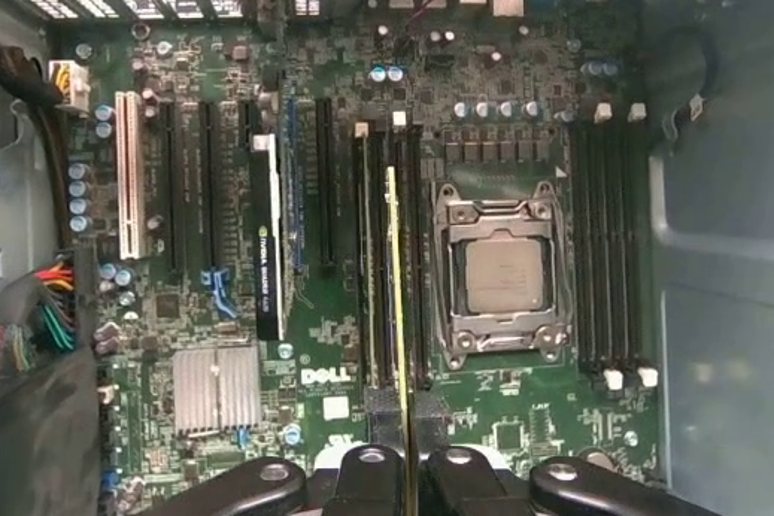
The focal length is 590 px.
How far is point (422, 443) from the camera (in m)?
0.128
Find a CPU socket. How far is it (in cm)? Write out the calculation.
Position in the image: (498, 279)
Edge pixels: (495, 202), (503, 351)
Size in the image = sqrt((503 - 495)^2 + (351 - 202)^2) = 149 px
Real size ≈ 8.3 cm
Depth = focal length * real size / size in the image = 590 * 8.3 / 149 = 32.9 cm
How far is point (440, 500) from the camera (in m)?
0.098
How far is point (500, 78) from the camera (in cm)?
33.4
